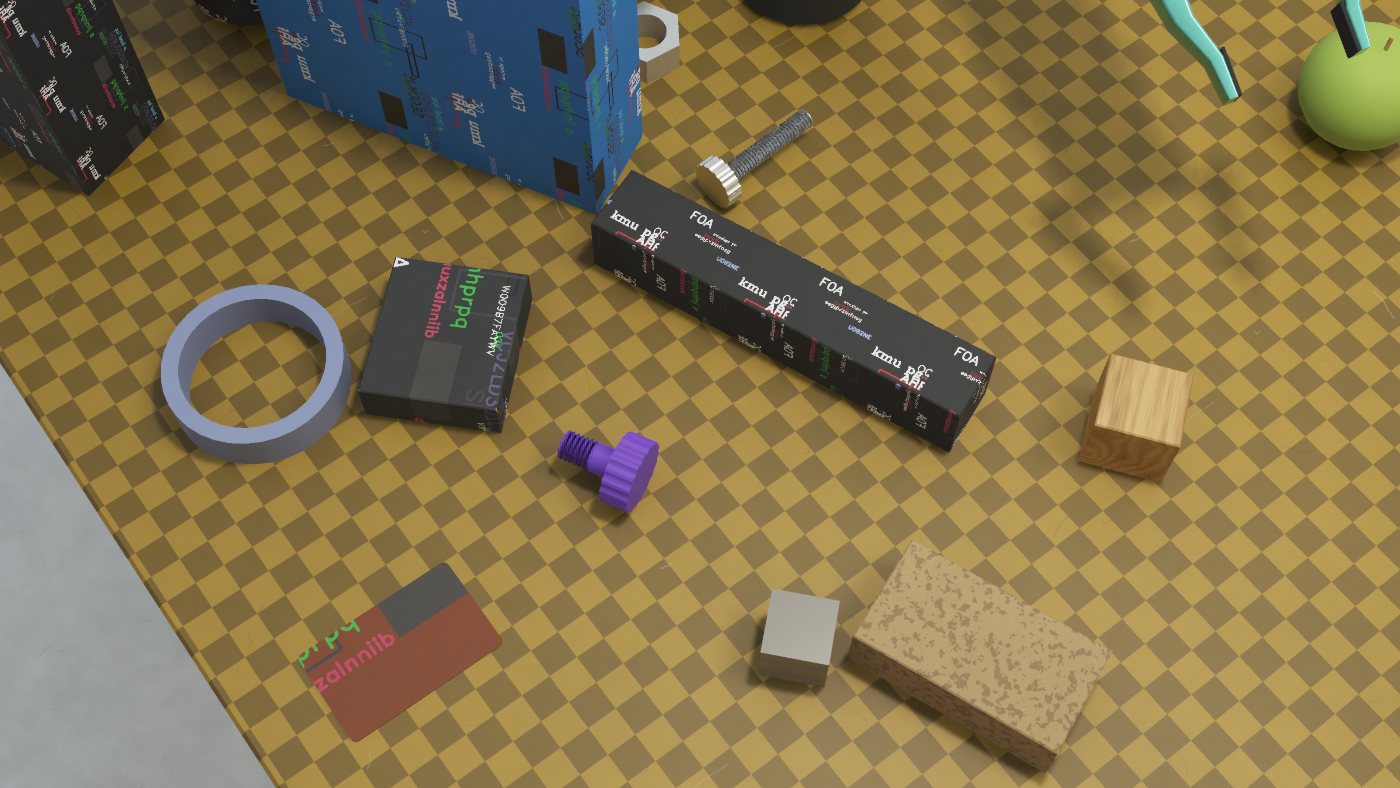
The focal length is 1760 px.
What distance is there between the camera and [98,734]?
147.7 cm

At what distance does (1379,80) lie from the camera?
95.0 centimetres

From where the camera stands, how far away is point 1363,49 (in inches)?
30.09

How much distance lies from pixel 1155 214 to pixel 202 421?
1.727 feet

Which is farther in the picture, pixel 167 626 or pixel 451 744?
pixel 167 626

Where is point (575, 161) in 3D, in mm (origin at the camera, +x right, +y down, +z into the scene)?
(-67, -124, 943)

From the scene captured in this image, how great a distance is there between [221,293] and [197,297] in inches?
1.32

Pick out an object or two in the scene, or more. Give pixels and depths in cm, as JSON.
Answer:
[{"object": "box", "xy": [792, 310], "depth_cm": 90.5}, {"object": "block", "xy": [1136, 418], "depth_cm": 87.6}]

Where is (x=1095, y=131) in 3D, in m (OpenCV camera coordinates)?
(0.226, -0.150, 1.009)

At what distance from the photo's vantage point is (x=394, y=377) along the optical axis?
2.963 ft

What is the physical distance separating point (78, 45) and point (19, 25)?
47 millimetres

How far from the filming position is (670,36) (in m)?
1.01

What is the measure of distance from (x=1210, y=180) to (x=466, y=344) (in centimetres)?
42.7

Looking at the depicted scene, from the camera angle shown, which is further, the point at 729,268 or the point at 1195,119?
the point at 1195,119

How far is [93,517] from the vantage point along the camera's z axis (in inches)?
61.76

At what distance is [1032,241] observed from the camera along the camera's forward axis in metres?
0.97

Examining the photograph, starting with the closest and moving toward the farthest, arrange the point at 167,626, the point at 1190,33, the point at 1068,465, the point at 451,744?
the point at 1190,33 → the point at 451,744 → the point at 1068,465 → the point at 167,626

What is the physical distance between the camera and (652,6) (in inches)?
40.34
